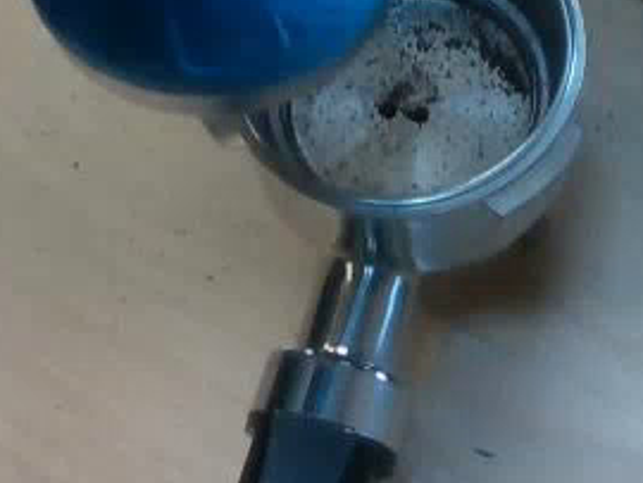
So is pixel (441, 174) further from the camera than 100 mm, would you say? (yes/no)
yes
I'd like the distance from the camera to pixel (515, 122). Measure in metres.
I'd estimate 0.247 m.
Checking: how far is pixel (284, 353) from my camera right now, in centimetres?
About 24.4 cm.
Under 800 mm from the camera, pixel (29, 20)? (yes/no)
yes
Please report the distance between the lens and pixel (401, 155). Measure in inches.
Looks like 9.8 in.
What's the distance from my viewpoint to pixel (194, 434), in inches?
Roughly 10.8 in.
